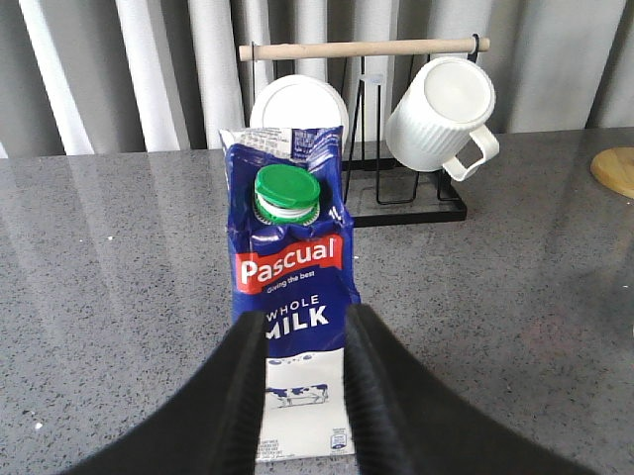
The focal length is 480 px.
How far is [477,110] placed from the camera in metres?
0.430

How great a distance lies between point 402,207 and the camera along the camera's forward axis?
1.784ft

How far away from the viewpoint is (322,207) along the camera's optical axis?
0.226 metres

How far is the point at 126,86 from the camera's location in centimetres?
64.0

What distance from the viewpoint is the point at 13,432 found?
32.5 centimetres

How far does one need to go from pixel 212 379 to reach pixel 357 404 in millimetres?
30

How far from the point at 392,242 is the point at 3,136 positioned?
1.693ft

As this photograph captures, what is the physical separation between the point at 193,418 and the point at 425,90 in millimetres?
403

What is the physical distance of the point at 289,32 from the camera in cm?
60.9

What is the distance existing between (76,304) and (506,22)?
0.616 m

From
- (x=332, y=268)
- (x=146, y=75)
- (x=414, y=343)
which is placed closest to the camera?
(x=332, y=268)

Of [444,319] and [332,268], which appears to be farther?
[444,319]

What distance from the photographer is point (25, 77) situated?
24.45 inches

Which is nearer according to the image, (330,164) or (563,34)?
(330,164)

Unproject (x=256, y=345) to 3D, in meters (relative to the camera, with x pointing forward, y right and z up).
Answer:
(0.097, -0.012, -0.026)

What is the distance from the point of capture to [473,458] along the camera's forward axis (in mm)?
61

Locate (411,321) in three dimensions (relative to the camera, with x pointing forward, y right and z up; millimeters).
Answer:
(406, 78, -88)

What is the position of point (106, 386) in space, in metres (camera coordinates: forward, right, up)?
(0.355, -0.153, -0.124)

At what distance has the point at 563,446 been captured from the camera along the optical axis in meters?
0.316

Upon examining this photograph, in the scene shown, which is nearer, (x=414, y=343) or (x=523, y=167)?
(x=414, y=343)

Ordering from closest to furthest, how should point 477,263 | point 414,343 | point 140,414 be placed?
1. point 140,414
2. point 414,343
3. point 477,263

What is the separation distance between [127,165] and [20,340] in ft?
0.946

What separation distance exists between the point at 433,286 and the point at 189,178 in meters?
0.325
